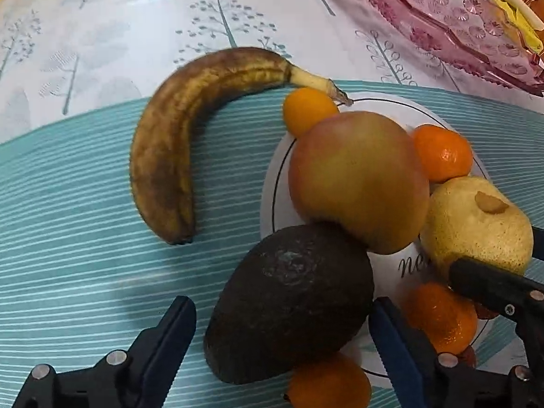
What's the dark avocado's width, in inches? Tell me briefly.

Maybe 2.7 inches.

Please compare the dark avocado and the yellow pear at pixel (470, 219) and say which is nearer to the camera. Tell me briefly.

That would be the dark avocado.

